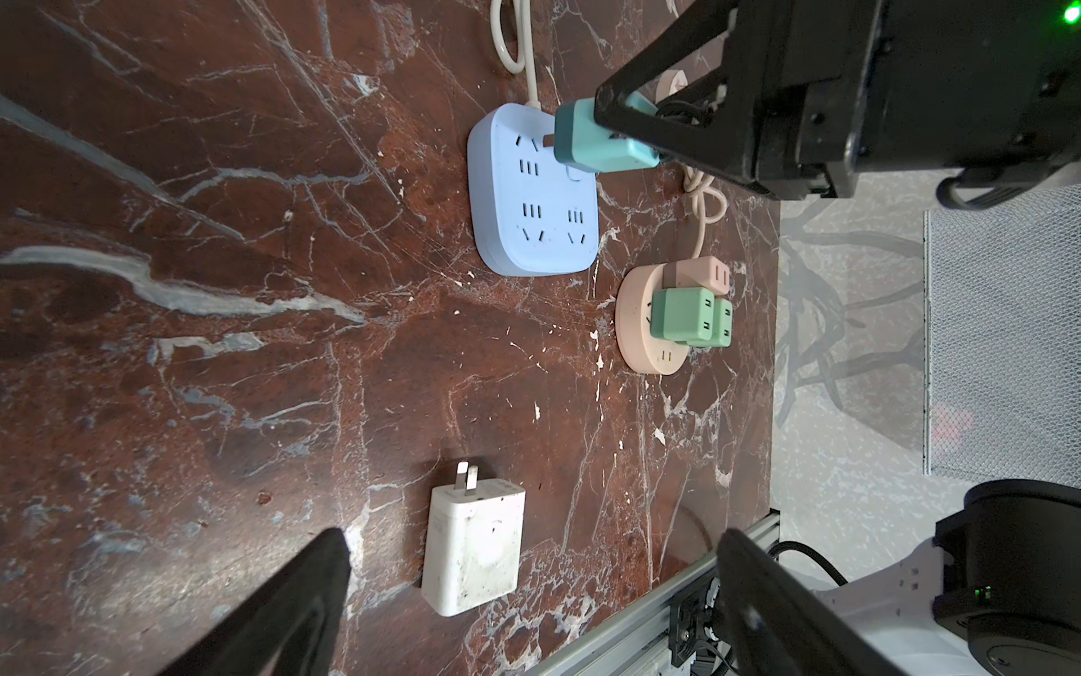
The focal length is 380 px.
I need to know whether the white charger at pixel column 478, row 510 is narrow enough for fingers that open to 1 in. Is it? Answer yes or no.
No
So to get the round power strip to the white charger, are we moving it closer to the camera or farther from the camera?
Closer
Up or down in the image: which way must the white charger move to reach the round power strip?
Up
